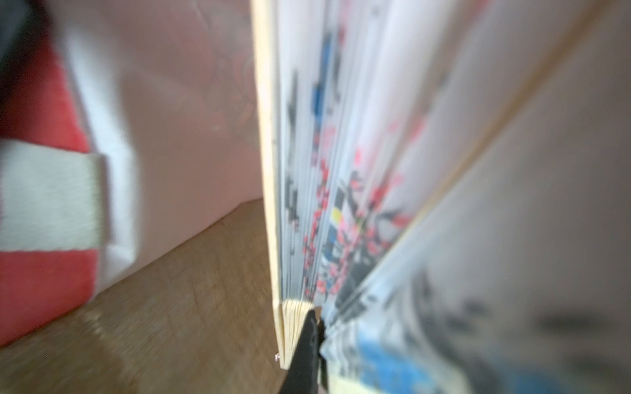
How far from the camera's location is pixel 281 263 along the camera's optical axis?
90 millimetres

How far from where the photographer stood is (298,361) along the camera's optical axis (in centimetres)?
6.7

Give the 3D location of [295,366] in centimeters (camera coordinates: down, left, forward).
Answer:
(4.7, 0.6, 6.5)

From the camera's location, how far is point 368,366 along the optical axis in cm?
6.4

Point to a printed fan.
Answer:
(307,204)

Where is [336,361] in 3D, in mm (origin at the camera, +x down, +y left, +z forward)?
(53, -7, 76)

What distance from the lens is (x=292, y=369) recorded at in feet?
0.211

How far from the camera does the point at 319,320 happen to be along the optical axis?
8.8 centimetres

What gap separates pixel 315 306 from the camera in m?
0.095

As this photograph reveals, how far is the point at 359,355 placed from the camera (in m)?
0.066

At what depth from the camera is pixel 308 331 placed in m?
0.079
